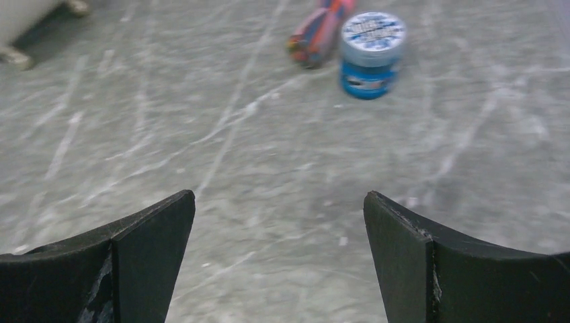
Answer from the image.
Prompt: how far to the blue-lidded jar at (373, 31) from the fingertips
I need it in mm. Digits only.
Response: 222

